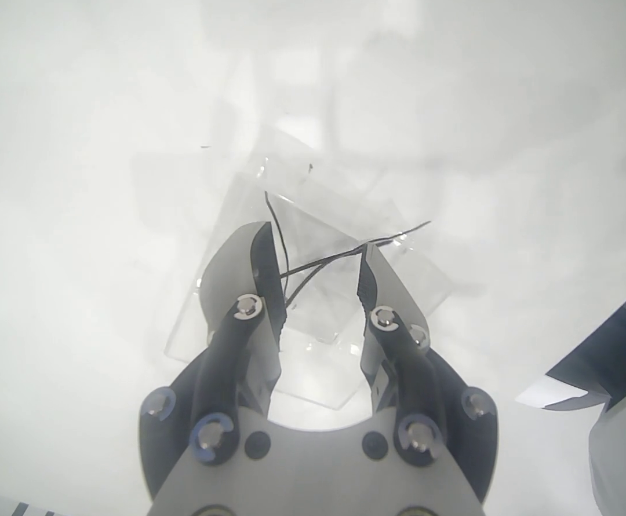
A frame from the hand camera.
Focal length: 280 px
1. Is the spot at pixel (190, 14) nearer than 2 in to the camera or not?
No.
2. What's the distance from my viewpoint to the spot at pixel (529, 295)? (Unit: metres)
The camera is 0.165 m from the spot at pixel (529, 295).
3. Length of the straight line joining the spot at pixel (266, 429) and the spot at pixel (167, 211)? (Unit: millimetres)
Close to 116 mm.
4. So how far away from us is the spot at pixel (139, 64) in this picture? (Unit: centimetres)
The camera is 10.7 cm from the spot at pixel (139, 64).
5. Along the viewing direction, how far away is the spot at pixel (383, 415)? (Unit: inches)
2.6 in or so.
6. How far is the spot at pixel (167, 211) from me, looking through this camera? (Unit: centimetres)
It's roughly 13.8 cm from the lens.
